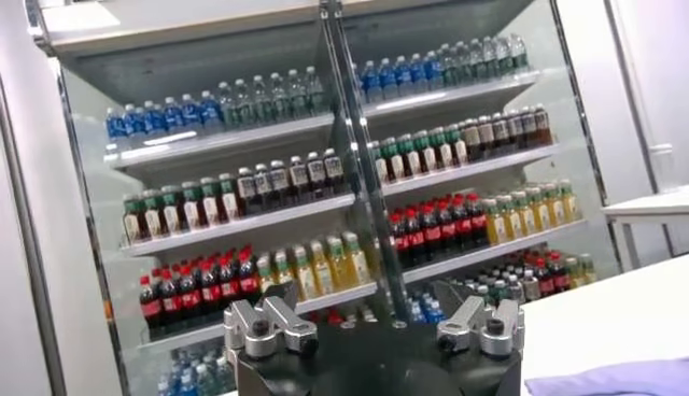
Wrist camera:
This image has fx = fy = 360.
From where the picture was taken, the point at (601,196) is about 58.1 inches away.
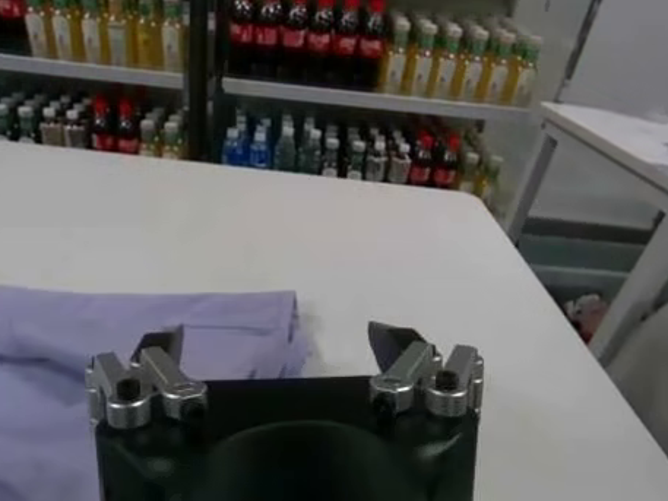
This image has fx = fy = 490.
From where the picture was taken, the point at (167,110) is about 60.1 inches away.
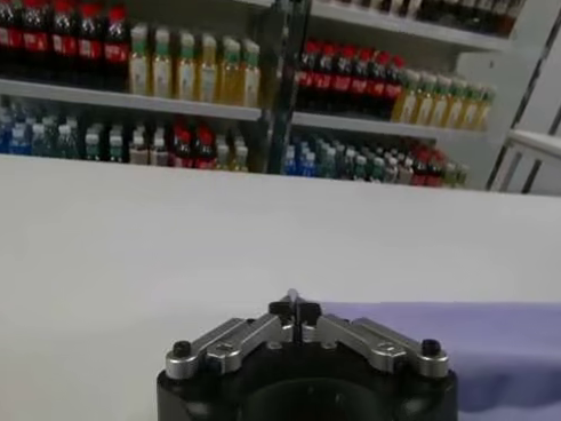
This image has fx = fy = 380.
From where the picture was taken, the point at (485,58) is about 65.2 inches away.
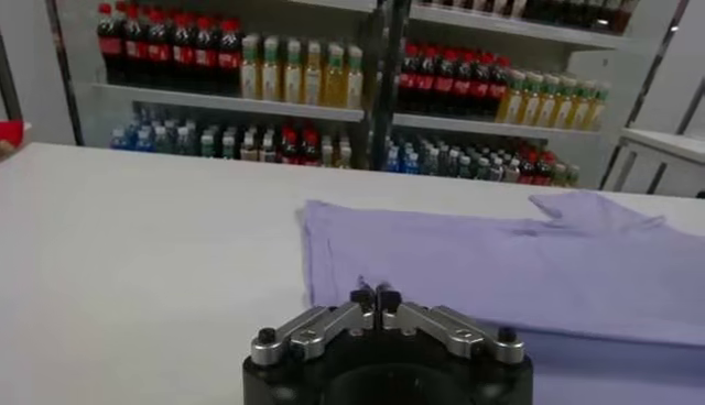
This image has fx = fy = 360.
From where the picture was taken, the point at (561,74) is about 57.1 inches away.
